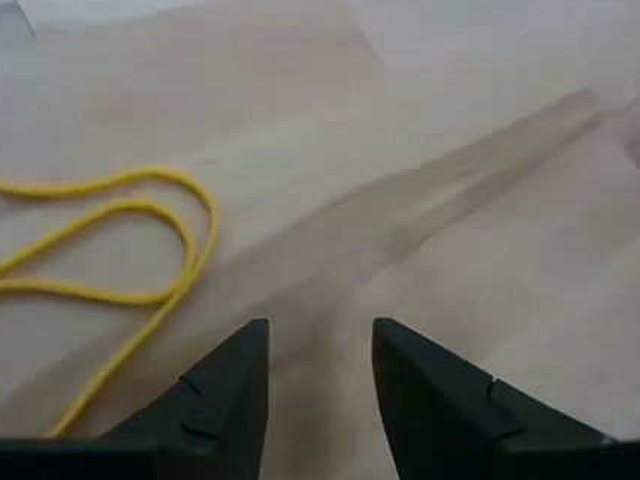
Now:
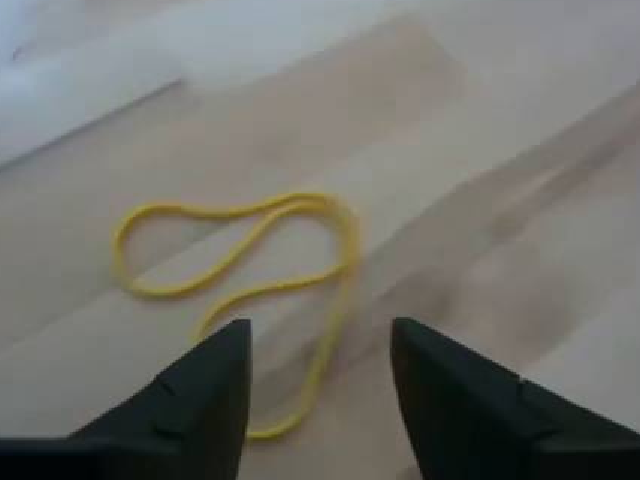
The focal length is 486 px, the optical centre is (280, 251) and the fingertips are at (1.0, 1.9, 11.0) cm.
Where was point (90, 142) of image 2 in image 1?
out of view
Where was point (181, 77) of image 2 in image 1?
[7, 1]
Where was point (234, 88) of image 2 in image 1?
[76, 29]
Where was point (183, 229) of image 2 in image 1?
out of view
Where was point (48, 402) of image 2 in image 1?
out of view
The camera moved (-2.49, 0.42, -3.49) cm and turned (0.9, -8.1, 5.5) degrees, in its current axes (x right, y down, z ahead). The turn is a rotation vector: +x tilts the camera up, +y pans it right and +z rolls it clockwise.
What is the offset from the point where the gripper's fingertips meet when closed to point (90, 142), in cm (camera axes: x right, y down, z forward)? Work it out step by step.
Same point in image 1: out of view, so can't triangulate
Depth by eye ≈ 16.1 cm
Right of the camera = (x - centre x) * depth / focal length = (90 - 280) * 16.1 / 486 = -6.3 cm
Down from the camera = (y - centre y) * depth / focal length = (142 - 251) * 16.1 / 486 = -3.6 cm
From the fingertips = (right, down, depth) - fingertips = (-6.3, -3.6, 16.1) - (1.0, 1.9, 11.0) = (-7.3, -5.5, 5.1) cm
Between the fingers? no
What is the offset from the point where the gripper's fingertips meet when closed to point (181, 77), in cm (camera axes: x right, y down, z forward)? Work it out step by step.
Same point in image 1: (7, 1)
Lens distortion: small
Corrected for the turn = (7, 1) rotated by (-0.9, 8.1, -5.5) degrees = (73, 49)
Shift in x = 73 - 181 = -108 px
Pixels from centre = 73 - 280 = -207 px
Depth = (focal length * move right - pixels from centre * move ahead) / shift = (486 * (-2.49) - (-207) * (-3.49)) / (-108) = (-1210.14 - 722.43) / (-108) = -1932.57 / (-108) = 17.9 cm
Right of the camera = (x - centre x) * depth / focal length = (181 - 280) * 17.9 / 486 = -3.6 cm
Down from the camera = (y - centre y) * depth / focal length = (77 - 251) * 17.9 / 486 = -6.4 cm
From the fingertips = (right, down, depth) - fingertips = (-3.6, -6.4, 17.9) - (1.0, 1.9, 11.0) = (-4.6, -8.3, 6.9) cm
Between the fingers? no
